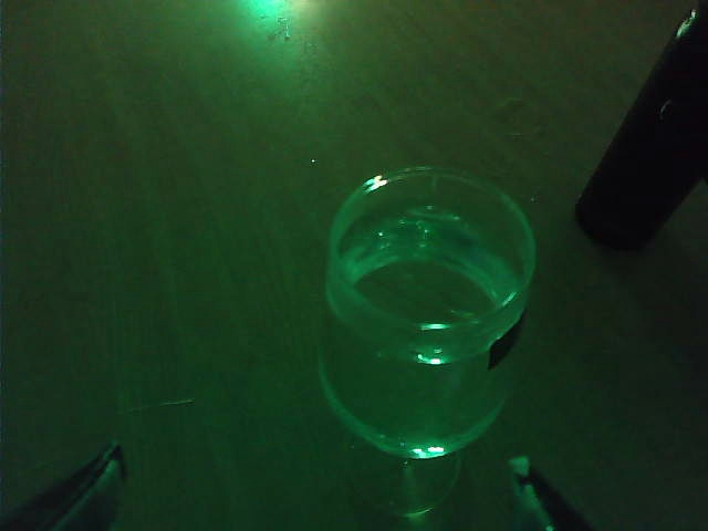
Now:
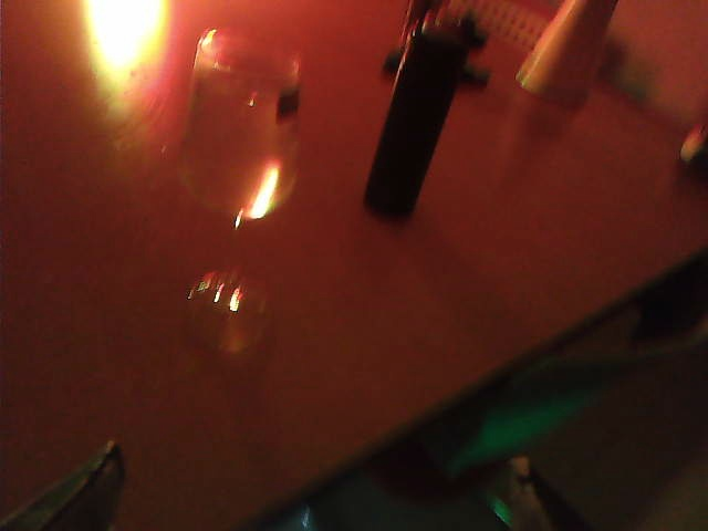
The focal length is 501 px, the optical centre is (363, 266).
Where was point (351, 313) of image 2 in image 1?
[572, 451]
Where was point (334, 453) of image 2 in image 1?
out of view
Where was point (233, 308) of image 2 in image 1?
hidden
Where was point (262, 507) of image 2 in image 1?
out of view
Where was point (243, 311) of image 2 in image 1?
hidden
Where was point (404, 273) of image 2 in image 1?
[652, 362]
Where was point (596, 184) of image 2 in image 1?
out of view
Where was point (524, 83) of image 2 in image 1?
out of view
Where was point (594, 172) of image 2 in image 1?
out of view
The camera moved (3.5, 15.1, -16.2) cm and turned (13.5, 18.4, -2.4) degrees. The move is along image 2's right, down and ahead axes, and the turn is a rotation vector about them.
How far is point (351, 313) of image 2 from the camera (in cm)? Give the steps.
Match in image 1: (572, 451)
Lens distortion: small
Without the rotation = (572, 451) rotated by (-13.5, -18.4, 2.4) degrees = (403, 586)
Parallax in y = 586 - 313 = 273 px
Pixels from centre = 586 - 266 = 320 px
Depth = (focal length * move down - pixels from centre * move ahead) / parallax = (501 * 15.1 - 320 * (-16.2)) / 273 = (7565.1 - (-5184)) / 273 = 12749.1 / 273 = 46.7 cm
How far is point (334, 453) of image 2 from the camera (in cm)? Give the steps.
Match in image 1: out of view, so can't triangulate
Depth by eye ~ 36.3 cm
